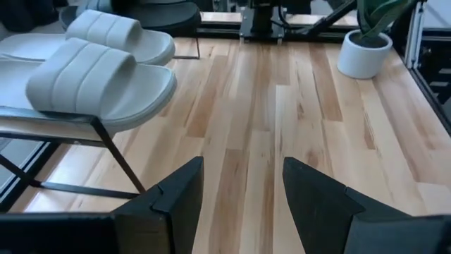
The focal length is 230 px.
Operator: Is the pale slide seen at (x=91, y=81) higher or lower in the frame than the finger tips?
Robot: Higher
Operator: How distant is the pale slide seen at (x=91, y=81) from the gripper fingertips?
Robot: 20.6 centimeters
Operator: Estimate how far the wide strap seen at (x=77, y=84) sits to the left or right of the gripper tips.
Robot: 16.2 centimeters to the left
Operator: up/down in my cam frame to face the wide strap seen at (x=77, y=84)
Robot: Up
